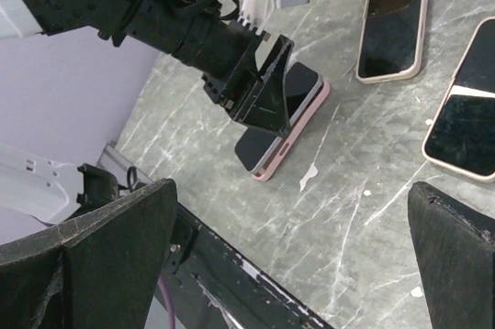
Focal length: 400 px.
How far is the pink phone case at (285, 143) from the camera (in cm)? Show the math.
True size ≈ 14.7 cm
Endpoints: (258, 180), (330, 86)
Size in the image = √((330 - 258)² + (180 - 86)²) = 118 px
Depth = focal length × true size / size in the image = 400 × 14.7 / 118 = 49.8 cm
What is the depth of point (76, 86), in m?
0.750
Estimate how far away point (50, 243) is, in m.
0.085
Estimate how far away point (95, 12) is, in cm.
32.2
